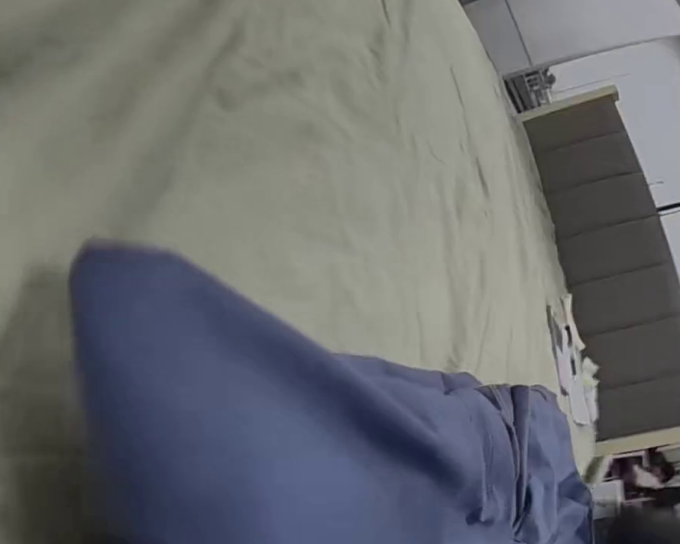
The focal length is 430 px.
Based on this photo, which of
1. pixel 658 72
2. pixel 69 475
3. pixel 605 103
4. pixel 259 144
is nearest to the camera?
pixel 69 475

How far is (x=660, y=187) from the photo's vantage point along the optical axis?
6.42m

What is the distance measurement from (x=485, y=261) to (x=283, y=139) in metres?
0.28

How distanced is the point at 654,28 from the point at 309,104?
3325 millimetres

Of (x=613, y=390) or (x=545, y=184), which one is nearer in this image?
(x=613, y=390)

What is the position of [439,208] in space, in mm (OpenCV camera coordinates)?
(72, -48, 312)

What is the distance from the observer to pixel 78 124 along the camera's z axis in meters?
0.09

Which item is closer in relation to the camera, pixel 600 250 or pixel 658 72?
pixel 600 250

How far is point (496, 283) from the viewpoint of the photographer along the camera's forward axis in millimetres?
406

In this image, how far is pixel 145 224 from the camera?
10.5 centimetres

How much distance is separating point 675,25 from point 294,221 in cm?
342.5

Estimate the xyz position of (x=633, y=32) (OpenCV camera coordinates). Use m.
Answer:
(1.920, -1.750, 2.249)

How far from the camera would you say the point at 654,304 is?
3.320 ft

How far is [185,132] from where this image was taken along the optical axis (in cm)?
12.3

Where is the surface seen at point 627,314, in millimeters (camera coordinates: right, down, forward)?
(819, 110, 1051)

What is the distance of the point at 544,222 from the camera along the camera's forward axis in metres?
1.08

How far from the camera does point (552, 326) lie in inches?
28.66

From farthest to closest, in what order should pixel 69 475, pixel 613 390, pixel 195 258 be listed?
pixel 613 390, pixel 195 258, pixel 69 475

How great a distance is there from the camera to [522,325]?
1.548 feet

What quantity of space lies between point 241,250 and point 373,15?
0.27 metres

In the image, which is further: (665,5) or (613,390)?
(665,5)

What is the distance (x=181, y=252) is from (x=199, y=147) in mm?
35

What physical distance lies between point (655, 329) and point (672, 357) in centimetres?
9.7
